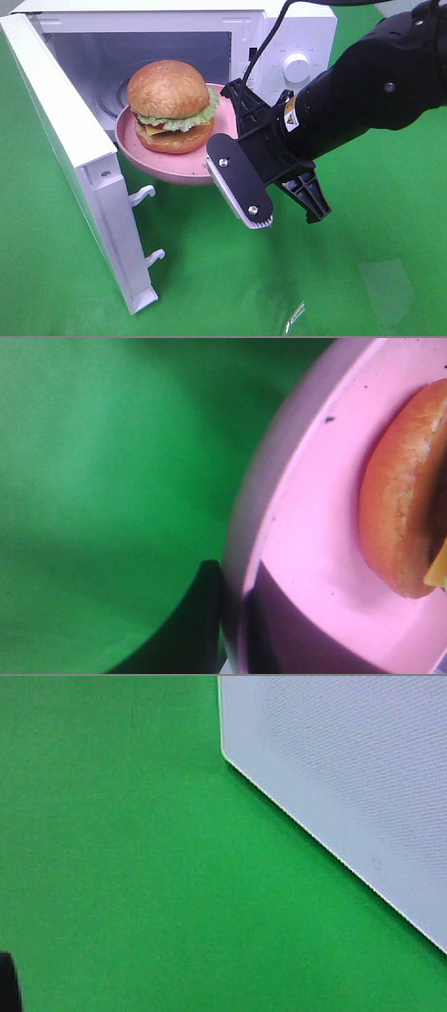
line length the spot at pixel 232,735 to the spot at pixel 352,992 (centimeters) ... 21
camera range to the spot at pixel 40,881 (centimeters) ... 46
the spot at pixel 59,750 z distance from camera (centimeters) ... 55
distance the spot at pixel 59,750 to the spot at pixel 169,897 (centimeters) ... 18
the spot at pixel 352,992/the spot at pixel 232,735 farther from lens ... spot at pixel 232,735
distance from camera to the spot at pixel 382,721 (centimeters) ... 34
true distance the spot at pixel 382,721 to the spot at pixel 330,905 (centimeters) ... 14
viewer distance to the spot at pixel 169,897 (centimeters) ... 45
